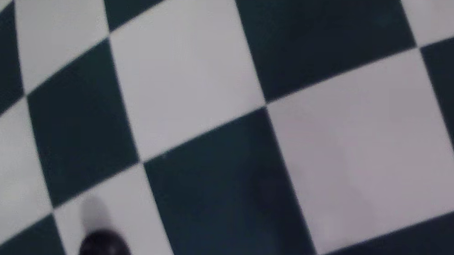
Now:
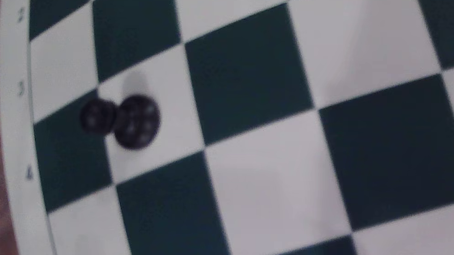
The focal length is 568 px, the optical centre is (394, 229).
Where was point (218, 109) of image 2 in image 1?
out of view
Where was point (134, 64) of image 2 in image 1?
[92, 192]
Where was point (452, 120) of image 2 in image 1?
out of view
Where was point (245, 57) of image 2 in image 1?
[225, 190]
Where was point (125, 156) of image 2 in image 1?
out of view
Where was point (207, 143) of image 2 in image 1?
out of view
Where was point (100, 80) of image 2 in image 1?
[58, 208]
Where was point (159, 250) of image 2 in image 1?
out of view
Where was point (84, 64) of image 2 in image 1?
[36, 186]
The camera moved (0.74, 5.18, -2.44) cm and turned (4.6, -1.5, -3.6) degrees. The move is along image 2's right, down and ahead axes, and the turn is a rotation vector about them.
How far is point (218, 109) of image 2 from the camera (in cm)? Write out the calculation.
Same point in image 1: out of view, so can't triangulate
Estimated depth ≈ 16.2 cm
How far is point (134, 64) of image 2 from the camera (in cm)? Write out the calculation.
Same point in image 1: (92, 192)
Lens distortion: too large to triangulate
Estimated depth ≈ 16.5 cm
